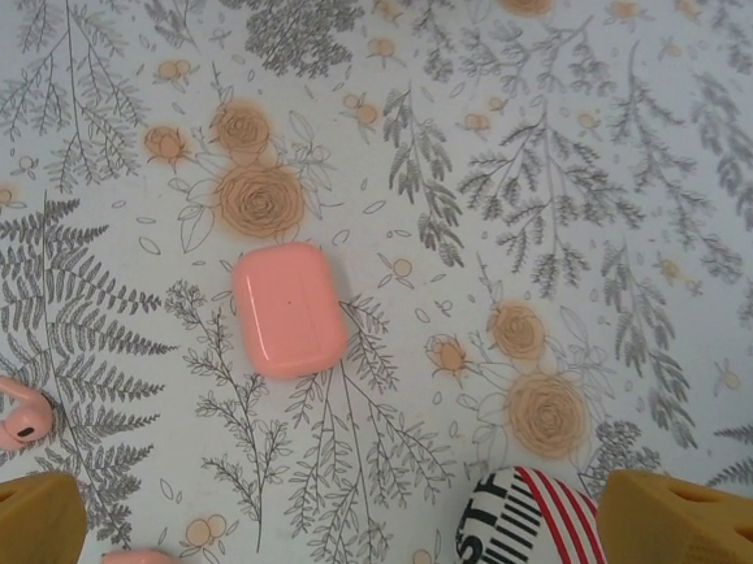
Input: Which vertical edge of the frame is not the closest one to the striped roll, right or left?
Output: left
Input: Would the striped roll mostly fit inside a crop of the image's left half?
Output: no
